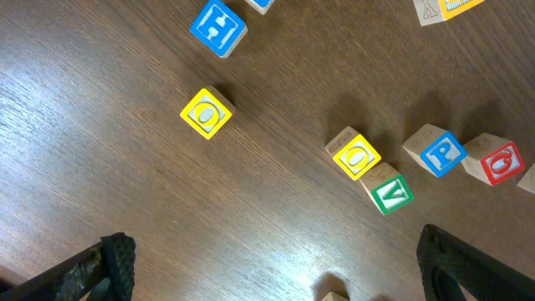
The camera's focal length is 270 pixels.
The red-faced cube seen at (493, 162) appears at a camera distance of 8.9 in.
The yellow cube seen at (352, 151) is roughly 1.6 in across.
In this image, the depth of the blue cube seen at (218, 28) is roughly 7.6 in.
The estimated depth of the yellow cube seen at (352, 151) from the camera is 8.8 in.
